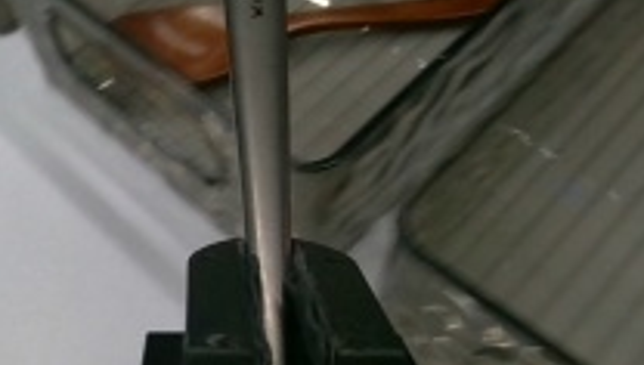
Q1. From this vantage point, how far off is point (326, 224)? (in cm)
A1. 20.3cm

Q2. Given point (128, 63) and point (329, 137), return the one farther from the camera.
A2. point (329, 137)

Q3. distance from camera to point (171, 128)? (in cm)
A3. 21.2cm

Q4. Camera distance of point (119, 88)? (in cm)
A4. 22.5cm

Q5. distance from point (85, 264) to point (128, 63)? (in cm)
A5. 7.9cm

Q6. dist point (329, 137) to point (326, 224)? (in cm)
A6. 6.9cm

